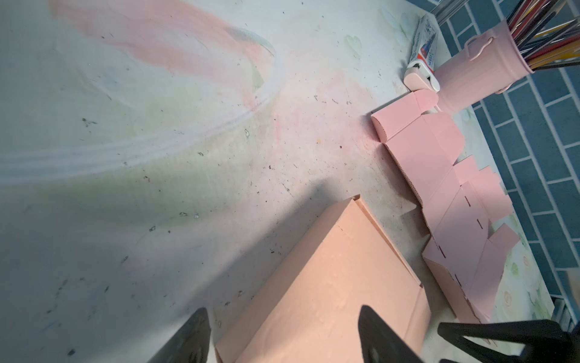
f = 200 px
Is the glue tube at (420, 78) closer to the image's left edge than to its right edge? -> no
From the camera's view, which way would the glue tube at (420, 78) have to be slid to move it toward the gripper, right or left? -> left
